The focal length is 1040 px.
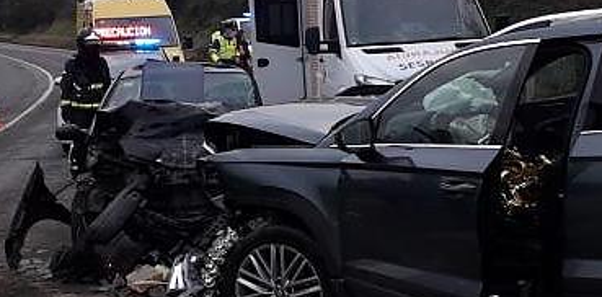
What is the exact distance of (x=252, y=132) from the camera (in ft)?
22.0

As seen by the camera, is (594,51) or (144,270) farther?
(144,270)

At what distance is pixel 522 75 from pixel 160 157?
10.6 ft

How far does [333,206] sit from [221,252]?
1.57 metres

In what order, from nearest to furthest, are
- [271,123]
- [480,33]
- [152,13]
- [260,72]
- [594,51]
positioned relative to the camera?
[594,51], [271,123], [480,33], [260,72], [152,13]

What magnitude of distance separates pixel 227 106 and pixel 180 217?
7.98 feet

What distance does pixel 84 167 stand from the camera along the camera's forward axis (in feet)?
28.2

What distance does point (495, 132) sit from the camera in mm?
4848

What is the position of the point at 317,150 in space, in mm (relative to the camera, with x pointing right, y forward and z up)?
(85, 5487, -12)

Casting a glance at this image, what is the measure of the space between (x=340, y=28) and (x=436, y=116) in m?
6.95

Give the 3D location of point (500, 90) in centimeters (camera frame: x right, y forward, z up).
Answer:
(94, 493, 27)

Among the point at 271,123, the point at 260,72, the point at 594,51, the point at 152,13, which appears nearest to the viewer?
the point at 594,51

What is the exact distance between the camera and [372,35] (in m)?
12.0

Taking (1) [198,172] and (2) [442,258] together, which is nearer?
(2) [442,258]

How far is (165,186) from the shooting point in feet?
23.8

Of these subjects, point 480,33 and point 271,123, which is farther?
point 480,33

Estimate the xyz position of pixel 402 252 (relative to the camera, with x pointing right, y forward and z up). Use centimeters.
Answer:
(48, 503, -49)

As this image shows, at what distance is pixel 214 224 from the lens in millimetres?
7138

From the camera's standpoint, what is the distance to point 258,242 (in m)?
5.62

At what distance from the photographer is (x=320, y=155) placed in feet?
17.8

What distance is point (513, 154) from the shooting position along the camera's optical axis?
190 inches

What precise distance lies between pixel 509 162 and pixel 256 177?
147 cm

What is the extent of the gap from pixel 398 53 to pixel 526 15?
18446 mm
